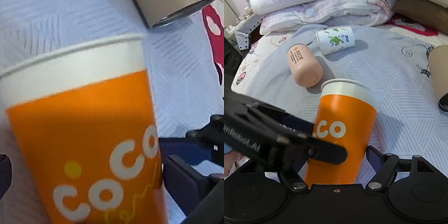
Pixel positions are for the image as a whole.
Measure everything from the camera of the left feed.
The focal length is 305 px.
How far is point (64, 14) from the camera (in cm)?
24.0
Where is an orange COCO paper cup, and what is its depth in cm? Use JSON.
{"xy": [94, 139], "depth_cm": 13.0}
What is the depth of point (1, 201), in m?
0.167
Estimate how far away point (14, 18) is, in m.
0.209
